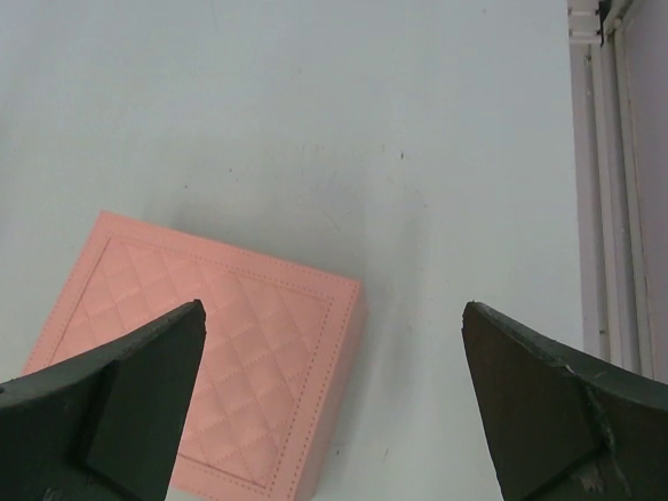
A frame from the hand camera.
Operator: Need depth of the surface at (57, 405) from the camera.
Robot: 0.071 m.
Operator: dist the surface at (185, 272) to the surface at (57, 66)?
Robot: 0.424 m.
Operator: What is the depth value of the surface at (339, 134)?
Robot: 0.485 m.
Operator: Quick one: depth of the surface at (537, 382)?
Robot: 0.094 m.
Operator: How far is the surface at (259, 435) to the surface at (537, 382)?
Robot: 0.239 m.
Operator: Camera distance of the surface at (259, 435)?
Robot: 0.293 m.
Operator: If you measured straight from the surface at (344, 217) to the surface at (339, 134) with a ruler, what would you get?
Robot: 0.098 m.
